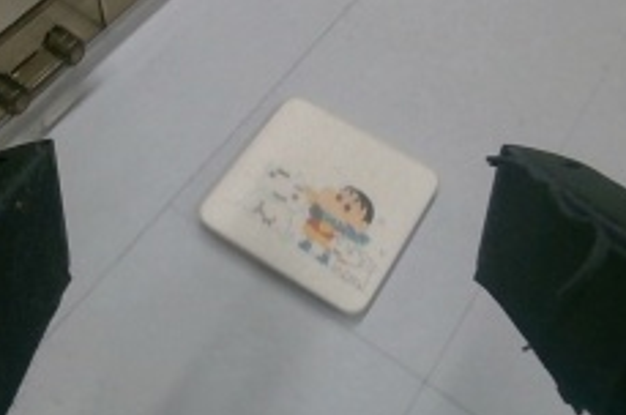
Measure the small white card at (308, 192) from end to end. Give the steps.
True span ≈ 5.7 cm
Endpoints: (243, 153), (400, 248)
Apparent span = √((400 - 243)² + (248 - 153)²) = 184 px
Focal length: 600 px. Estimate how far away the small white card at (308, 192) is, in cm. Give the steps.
Distance from the camera = focal length · true span / apparent span = 600 · 5.7 / 184 = 18.6 cm
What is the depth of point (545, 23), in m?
0.224
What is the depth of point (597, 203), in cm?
8.3
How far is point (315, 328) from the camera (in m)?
0.170
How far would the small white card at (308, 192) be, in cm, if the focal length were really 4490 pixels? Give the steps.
Distance from the camera = focal length · true span / apparent span = 4490 · 5.7 / 184 = 139.1 cm
